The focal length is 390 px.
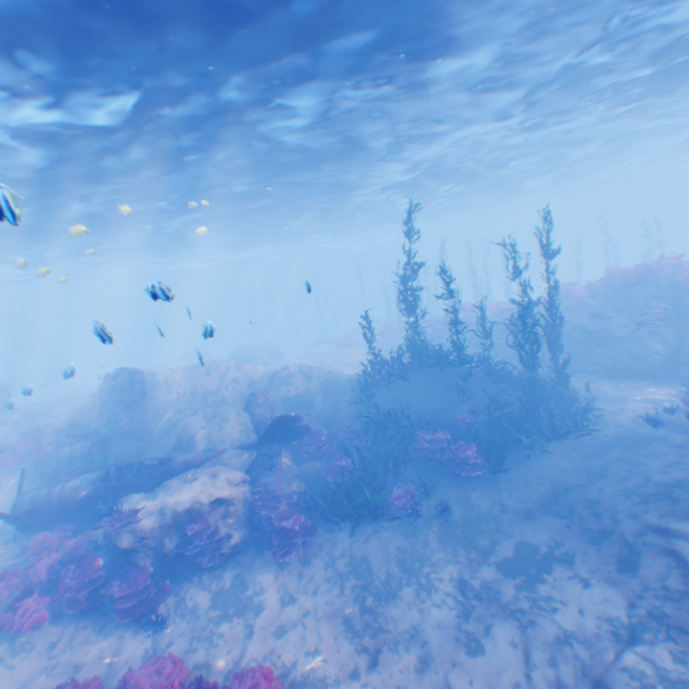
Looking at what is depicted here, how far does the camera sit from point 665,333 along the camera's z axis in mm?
17383

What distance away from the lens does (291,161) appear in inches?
769

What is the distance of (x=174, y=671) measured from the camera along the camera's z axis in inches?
324

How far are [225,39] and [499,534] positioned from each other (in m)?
14.3

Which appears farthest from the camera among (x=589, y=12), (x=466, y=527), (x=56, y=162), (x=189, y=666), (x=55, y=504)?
(x=56, y=162)

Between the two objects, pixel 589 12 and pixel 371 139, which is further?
pixel 371 139

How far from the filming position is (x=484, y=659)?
7475 mm

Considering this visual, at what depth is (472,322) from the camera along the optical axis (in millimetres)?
25990

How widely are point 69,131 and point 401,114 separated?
1246 cm

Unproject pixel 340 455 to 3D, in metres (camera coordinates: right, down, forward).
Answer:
(-0.15, 3.95, 13.90)

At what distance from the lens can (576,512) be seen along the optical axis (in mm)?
9567

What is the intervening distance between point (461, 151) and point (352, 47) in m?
14.7

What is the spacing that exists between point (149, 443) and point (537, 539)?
46.8ft

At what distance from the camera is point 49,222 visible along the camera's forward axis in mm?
22353

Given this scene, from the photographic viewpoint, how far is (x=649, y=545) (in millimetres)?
7874

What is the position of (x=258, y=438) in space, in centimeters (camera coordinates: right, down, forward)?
(-323, 352, 1448)

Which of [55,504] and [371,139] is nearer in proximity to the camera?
[55,504]

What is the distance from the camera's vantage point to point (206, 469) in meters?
13.7

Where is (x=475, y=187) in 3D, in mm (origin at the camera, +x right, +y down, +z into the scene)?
(11965, -14487, 35682)

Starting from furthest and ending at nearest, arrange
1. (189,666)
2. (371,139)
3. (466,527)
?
(371,139)
(466,527)
(189,666)

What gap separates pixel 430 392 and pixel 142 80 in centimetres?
1366

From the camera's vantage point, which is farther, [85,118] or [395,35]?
[85,118]

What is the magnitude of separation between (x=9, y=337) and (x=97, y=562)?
50.9 m
